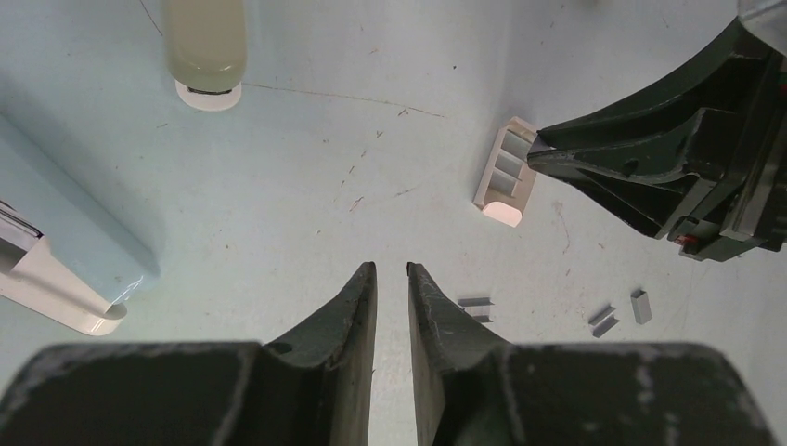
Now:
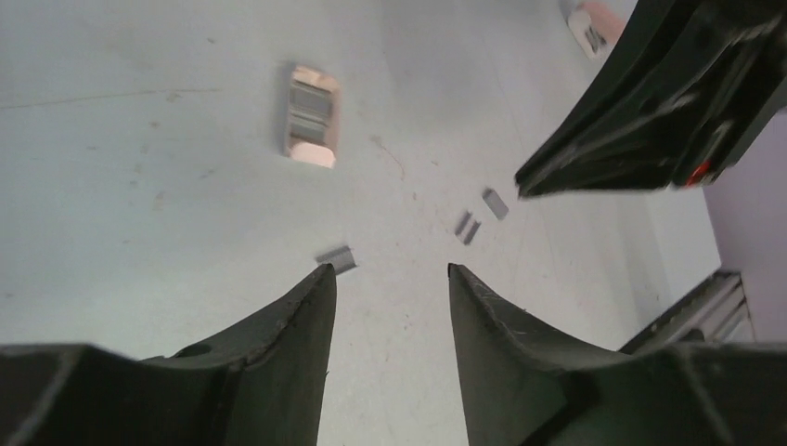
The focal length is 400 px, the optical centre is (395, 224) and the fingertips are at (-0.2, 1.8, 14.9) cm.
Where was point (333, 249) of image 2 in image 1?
[477, 298]
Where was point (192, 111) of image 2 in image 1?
[413, 130]
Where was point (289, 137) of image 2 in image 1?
[486, 188]
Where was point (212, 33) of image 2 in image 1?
[458, 61]
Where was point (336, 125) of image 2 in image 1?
[529, 183]
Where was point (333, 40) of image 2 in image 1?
[559, 95]
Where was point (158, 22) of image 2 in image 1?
[417, 38]
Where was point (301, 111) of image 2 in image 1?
[504, 161]
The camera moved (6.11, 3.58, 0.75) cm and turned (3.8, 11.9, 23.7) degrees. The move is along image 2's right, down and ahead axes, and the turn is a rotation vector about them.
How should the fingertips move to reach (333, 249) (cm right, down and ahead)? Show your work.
In image 1: (477, 298)
Lens distortion: small
Without the rotation = (477, 298) rotated by (-3.8, -11.9, -23.7) degrees = (423, 301)
Shift in x = 423 - 333 = 90 px
Pixels from centre = 423 - 395 = 28 px
Depth = (focal length * move right - pixels from centre * move ahead) / shift = (400 * 6.11 - 28 * 0.75) / 90 = (2444 - 21) / 90 = 2423 / 90 = 26.9 cm
Right of the camera = (x - centre x) * depth / focal length = (333 - 395) * 26.9 / 400 = -4.2 cm
Down from the camera = (y - centre y) * depth / focal length = (249 - 224) * 26.9 / 400 = 1.7 cm
From the fingertips = (right, down, depth) - fingertips = (-4.2, 1.7, 26.9) - (-0.2, 1.8, 14.9) = (-4.0, -0.1, 12.0) cm
Between the fingers? no
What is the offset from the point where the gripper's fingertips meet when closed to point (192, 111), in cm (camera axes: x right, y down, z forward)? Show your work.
In image 1: (413, 130)
Lens distortion: small
Without the rotation = (413, 130) rotated by (-3.8, -11.9, -23.7) degrees = (297, 173)
Shift in x = 297 - 192 = 105 px
Pixels from centre = 297 - 395 = -98 px
Depth = (focal length * move right - pixels from centre * move ahead) / shift = (400 * 6.11 - (-98) * 0.75) / 105 = (2444 - (-73.5)) / 105 = 2517.5 / 105 = 24.0 cm
Right of the camera = (x - centre x) * depth / focal length = (192 - 395) * 24.0 / 400 = -12.2 cm
Down from the camera = (y - centre y) * depth / focal length = (111 - 224) * 24.0 / 400 = -6.8 cm
From the fingertips = (right, down, depth) - fingertips = (-12.2, -6.8, 24.0) - (-0.2, 1.8, 14.9) = (-12.0, -8.6, 9.1) cm
Between the fingers? no
